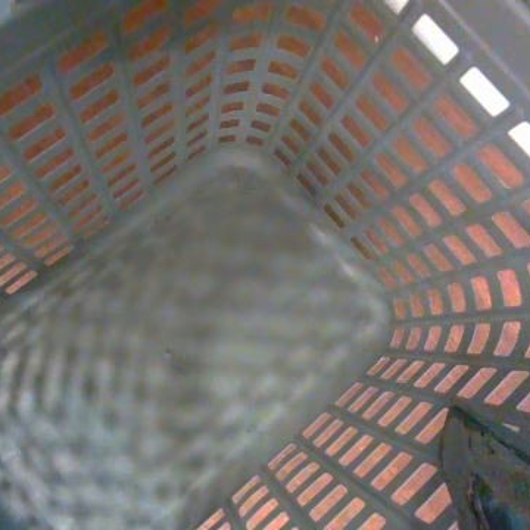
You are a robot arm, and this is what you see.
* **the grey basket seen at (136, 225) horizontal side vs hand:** left
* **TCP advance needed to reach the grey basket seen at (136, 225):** 32.1 cm
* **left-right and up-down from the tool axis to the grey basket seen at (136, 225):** 6.6 cm left, then 8.0 cm down
